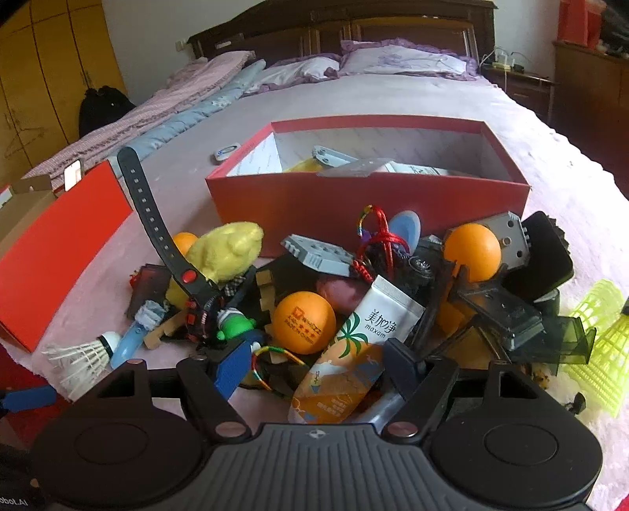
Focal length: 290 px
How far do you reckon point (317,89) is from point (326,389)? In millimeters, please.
approximately 1185 millimeters

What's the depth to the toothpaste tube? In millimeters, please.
approximately 148 millimeters

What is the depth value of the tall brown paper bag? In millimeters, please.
I can't find the tall brown paper bag in this picture.

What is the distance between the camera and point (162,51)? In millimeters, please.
approximately 1608 millimeters

